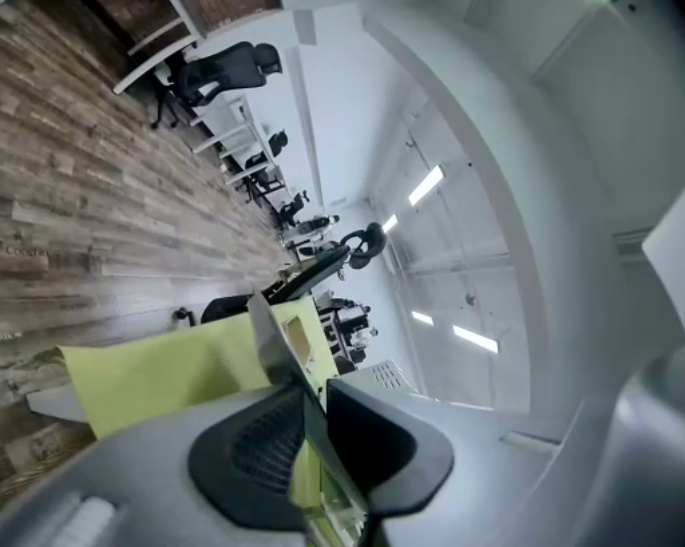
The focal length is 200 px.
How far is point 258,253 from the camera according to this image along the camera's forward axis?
9.588 ft

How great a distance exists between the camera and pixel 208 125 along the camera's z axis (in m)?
1.92

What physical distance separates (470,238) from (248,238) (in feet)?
11.86

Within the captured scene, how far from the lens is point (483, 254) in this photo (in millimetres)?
3114

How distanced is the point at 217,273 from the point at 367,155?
3899mm

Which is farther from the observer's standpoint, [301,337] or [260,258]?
[260,258]

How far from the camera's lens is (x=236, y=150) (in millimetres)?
2484

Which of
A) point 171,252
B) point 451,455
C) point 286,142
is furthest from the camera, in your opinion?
point 286,142

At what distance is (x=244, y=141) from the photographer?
251.2 cm

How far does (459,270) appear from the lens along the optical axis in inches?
151.22

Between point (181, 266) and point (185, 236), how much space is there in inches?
11.79

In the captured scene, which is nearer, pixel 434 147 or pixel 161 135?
pixel 161 135

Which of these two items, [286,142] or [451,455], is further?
[286,142]

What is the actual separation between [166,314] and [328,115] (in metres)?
3.31

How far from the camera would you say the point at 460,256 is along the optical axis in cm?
368.8

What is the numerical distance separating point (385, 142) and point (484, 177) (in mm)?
3197

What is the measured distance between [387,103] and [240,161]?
2.57 metres

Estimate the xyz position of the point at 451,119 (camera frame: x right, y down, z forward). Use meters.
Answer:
(0.827, -1.126, 1.238)

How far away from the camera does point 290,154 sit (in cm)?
331.5

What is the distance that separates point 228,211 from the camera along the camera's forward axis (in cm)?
224.0

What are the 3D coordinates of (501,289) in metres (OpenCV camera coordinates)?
(2.592, 0.225, 2.933)

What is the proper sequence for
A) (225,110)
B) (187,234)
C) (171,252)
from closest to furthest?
(171,252), (187,234), (225,110)

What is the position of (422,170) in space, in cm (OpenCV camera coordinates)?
(152.5, -193.3, 356.4)
